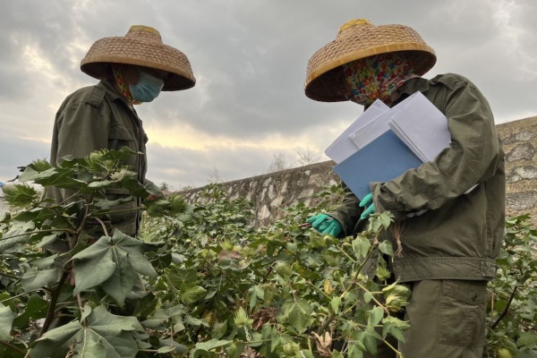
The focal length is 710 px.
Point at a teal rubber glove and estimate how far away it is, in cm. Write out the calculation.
Position in the image: (326, 225)
Opposite edges: (308, 218), (342, 231)
Size in the image = sqrt((342 - 308)**2 + (231 - 218)**2) = 36 px
Real size ~ 11.8 cm
Distance = focal length * real size / size in the image = 710 * 11.8 / 36 = 232.7 cm
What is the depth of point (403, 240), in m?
1.97
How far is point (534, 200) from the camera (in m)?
3.18
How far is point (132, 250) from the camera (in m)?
1.58
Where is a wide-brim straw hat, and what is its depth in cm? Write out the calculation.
Position in the image: (359, 48)
Opposite edges: (306, 74), (420, 36)
Size in the image = sqrt((420 - 306)**2 + (74 - 36)**2) = 120 px
Real size ~ 37.4 cm
Distance = focal length * real size / size in the image = 710 * 37.4 / 120 = 221.3 cm
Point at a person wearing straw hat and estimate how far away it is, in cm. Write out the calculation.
Position in the image: (116, 104)
Opposite edges: (64, 249), (149, 27)
Size in the image = sqrt((149 - 64)**2 + (249 - 27)**2) = 238 px
Real size ~ 89.2 cm
Distance = focal length * real size / size in the image = 710 * 89.2 / 238 = 266.1 cm
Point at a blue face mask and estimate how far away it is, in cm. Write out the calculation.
Position in the image: (146, 88)
Opposite edges: (132, 95), (163, 80)
Size in the image = sqrt((163 - 132)**2 + (95 - 80)**2) = 34 px
Real size ~ 13.1 cm
Distance = focal length * real size / size in the image = 710 * 13.1 / 34 = 273.6 cm
